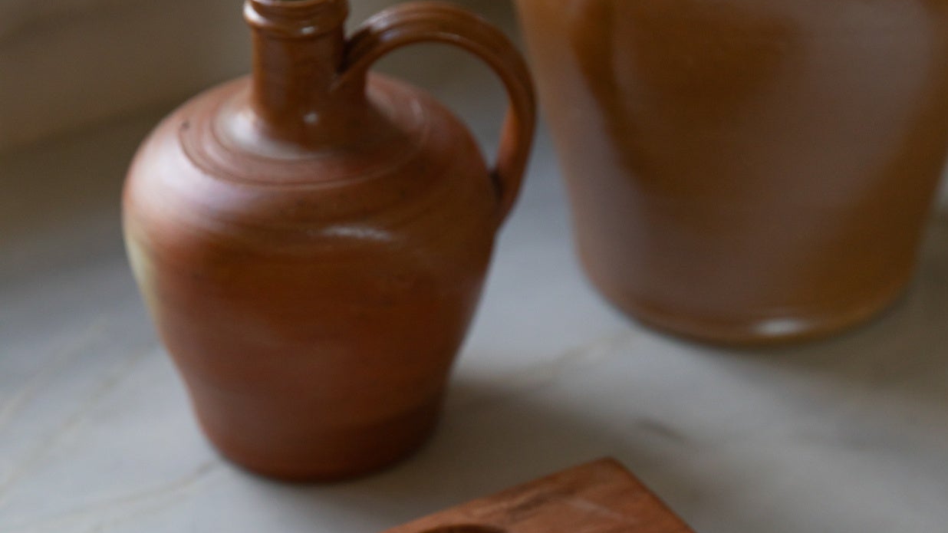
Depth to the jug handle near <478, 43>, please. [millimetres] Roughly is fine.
Close to 719 millimetres.
